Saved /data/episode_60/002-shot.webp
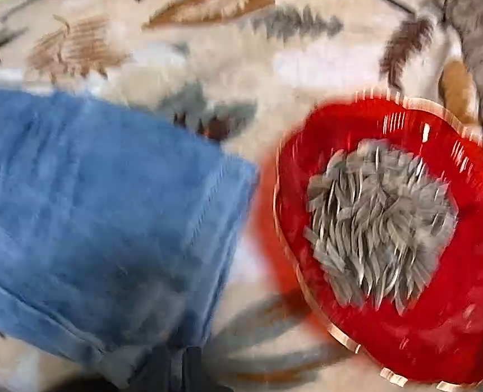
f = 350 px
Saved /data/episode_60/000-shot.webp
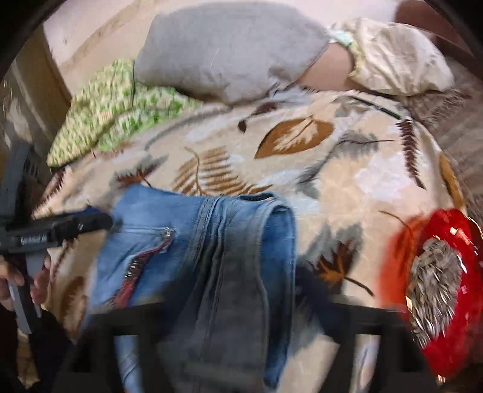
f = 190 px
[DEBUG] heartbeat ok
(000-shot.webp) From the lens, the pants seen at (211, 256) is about 139 millimeters away.
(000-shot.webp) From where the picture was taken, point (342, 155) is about 226 millimeters away.
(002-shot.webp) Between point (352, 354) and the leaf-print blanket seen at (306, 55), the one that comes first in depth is point (352, 354).
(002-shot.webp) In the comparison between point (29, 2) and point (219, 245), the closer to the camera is point (219, 245).
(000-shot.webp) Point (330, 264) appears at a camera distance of 173 millimeters.
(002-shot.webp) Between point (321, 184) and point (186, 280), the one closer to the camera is point (186, 280).
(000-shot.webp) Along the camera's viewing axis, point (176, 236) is 155 millimeters out.
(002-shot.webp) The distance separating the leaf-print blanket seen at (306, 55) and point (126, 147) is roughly 225 millimeters.
